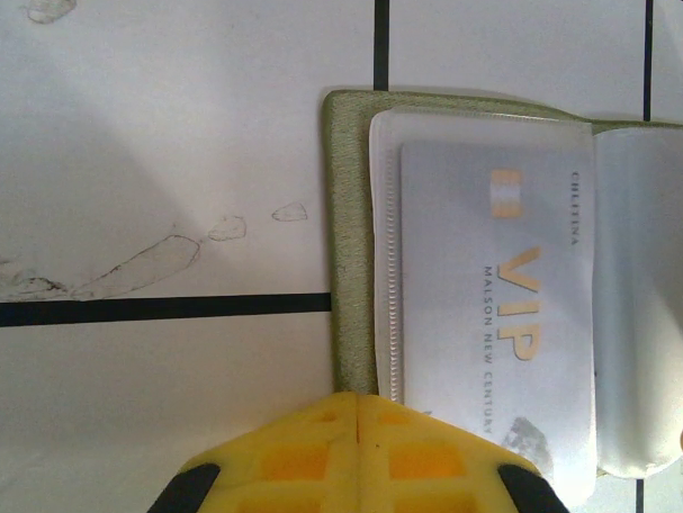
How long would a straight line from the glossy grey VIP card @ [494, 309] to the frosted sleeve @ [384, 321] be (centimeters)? 2.7 cm
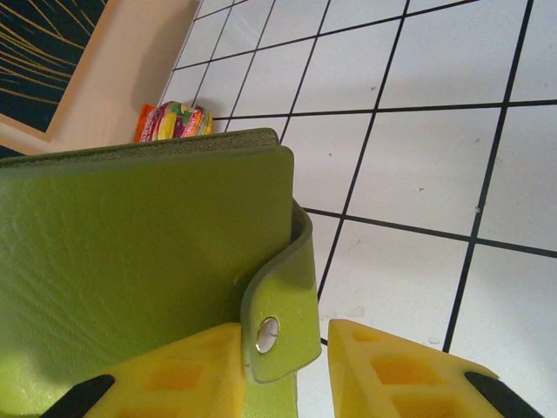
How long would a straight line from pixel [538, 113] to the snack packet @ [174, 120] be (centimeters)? 36.5 cm
